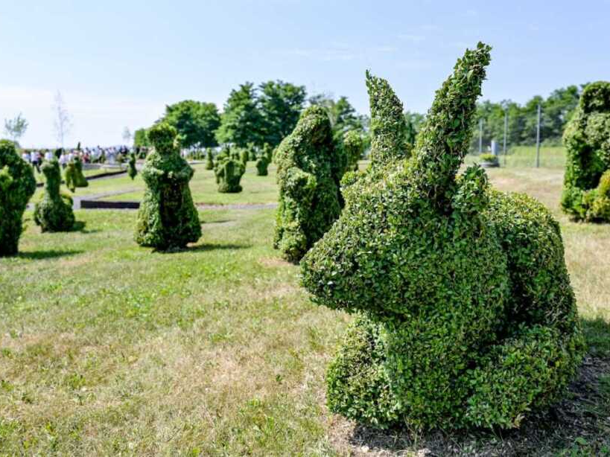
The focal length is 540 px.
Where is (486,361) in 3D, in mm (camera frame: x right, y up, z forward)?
(1401, -1025, 4186)

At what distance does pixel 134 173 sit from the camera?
3730 cm

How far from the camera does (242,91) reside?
75504 mm

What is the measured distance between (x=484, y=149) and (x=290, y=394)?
4576 cm

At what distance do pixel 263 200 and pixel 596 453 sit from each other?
71.0 feet

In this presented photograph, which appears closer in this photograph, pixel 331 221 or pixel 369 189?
pixel 369 189

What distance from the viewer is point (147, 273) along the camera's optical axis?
10409mm

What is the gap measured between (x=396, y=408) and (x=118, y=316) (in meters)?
5.02

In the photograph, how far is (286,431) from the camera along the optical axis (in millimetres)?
4806

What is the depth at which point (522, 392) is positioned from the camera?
406 cm

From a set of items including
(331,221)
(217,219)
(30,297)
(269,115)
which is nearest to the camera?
(30,297)

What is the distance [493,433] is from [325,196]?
6.95 metres

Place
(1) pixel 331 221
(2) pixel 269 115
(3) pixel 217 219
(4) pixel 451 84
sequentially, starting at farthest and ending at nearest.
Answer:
(2) pixel 269 115
(3) pixel 217 219
(1) pixel 331 221
(4) pixel 451 84

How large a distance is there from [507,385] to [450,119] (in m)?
2.01

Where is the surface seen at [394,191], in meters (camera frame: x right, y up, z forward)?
(0.65, 0.27, 3.96)

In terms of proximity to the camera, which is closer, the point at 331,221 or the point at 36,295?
the point at 36,295

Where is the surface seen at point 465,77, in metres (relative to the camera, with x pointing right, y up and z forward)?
(1.10, 1.04, 3.72)

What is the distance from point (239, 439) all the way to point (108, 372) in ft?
7.28

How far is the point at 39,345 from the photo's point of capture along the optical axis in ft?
22.7

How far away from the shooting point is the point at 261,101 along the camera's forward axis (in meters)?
70.3

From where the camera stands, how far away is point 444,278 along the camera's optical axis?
3.94 metres

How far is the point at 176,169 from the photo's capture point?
40.1ft

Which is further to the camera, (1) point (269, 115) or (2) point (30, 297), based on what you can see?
(1) point (269, 115)
